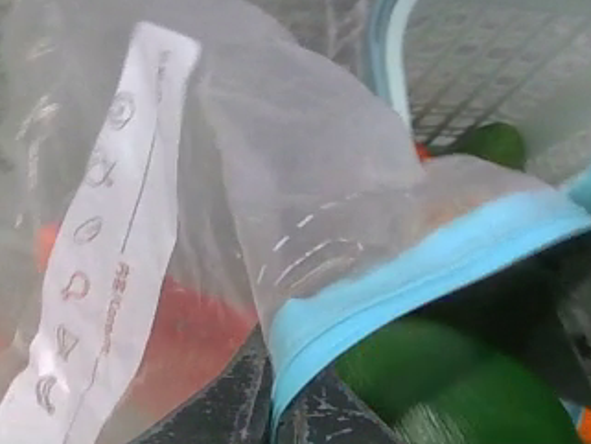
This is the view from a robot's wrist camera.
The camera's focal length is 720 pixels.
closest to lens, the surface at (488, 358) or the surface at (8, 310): The surface at (488, 358)
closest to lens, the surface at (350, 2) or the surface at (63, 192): The surface at (63, 192)
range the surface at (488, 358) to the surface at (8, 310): 10.5 inches
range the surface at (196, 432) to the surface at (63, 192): 12.8 inches
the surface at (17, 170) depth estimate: 15.4 inches
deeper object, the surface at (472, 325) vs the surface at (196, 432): The surface at (472, 325)
